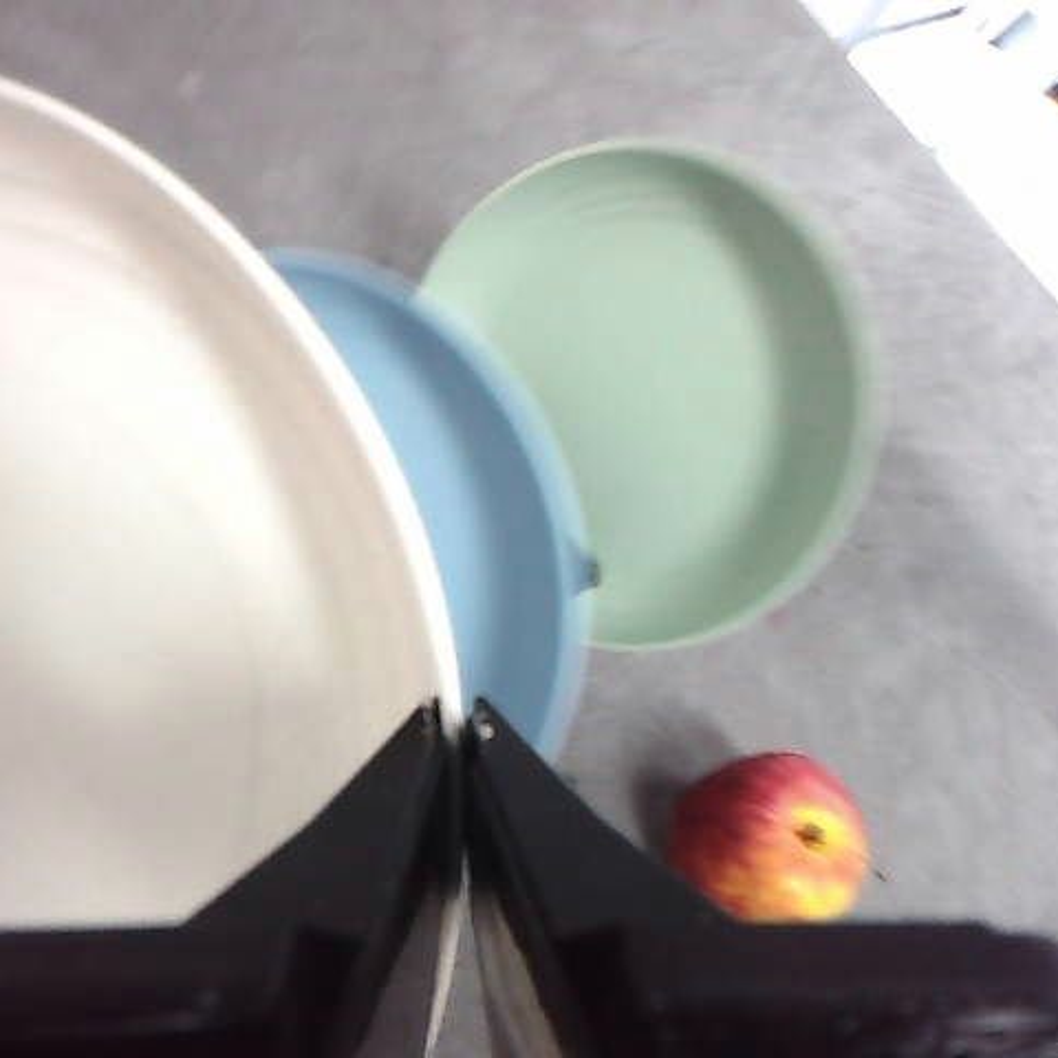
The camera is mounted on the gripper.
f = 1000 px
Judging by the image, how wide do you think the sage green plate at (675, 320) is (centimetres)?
Somewhere near 12.8 centimetres.
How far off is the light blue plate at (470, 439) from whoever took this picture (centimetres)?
28.6 centimetres.
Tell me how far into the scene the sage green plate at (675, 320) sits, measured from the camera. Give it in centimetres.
About 39.7 centimetres.
